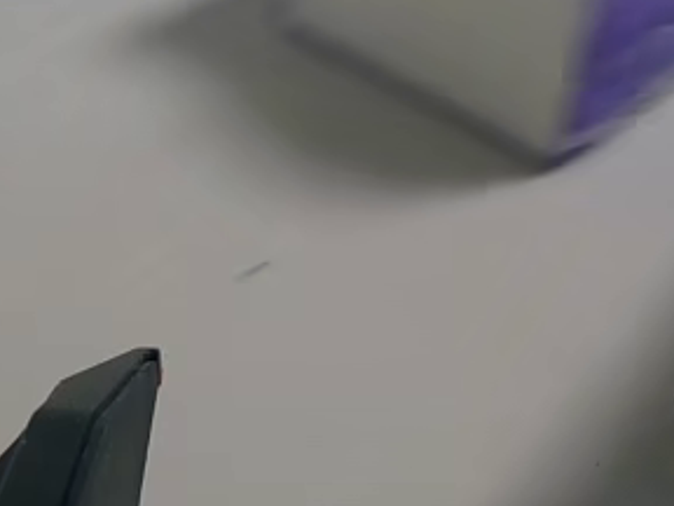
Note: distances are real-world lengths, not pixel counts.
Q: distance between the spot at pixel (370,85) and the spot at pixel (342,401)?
Approx. 0.103 m.
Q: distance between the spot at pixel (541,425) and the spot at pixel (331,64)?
Approx. 0.126 m.
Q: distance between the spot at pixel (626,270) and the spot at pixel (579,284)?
Approx. 0.011 m.
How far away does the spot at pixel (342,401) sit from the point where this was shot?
Approx. 0.166 m.
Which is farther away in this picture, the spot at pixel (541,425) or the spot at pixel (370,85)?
The spot at pixel (370,85).
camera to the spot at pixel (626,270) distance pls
Approx. 0.190 m.
